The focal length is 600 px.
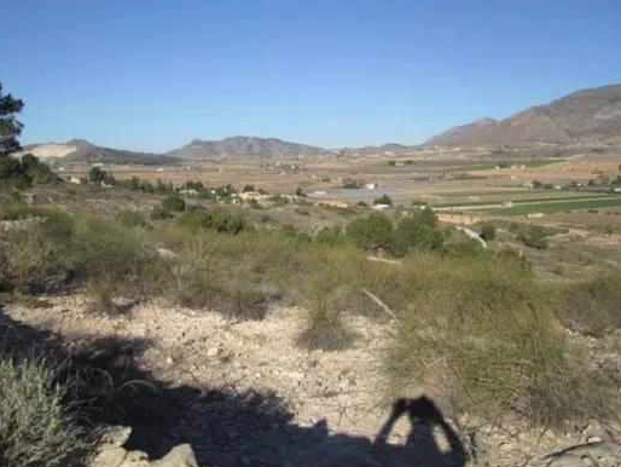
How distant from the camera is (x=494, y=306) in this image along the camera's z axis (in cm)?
787

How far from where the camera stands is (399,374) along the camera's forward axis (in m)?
6.50

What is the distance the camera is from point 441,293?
8881mm

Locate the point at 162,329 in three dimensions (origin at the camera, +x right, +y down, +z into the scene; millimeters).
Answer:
(-2136, 1387, 8538)

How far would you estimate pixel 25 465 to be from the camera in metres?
3.40

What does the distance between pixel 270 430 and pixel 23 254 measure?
5397mm

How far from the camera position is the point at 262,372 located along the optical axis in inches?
295

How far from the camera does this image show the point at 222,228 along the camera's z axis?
2052cm

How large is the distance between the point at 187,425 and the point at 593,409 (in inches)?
159

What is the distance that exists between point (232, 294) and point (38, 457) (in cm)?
650

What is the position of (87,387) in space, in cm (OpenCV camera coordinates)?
(-209, 145, 553)

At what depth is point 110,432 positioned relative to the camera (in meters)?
4.04

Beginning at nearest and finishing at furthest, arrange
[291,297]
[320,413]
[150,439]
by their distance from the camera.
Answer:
[150,439], [320,413], [291,297]

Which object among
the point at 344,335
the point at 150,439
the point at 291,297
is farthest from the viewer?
the point at 291,297

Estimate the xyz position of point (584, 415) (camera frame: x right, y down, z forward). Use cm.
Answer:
(269, 179, 592)

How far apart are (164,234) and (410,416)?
9466 mm

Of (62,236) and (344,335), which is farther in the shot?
(62,236)

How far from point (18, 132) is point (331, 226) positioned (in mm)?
18714

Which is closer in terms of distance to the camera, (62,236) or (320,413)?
(320,413)

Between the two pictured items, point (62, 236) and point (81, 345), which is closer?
point (81, 345)

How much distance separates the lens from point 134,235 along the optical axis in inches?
473

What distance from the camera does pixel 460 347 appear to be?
249 inches

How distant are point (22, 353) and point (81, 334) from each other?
1.58 m
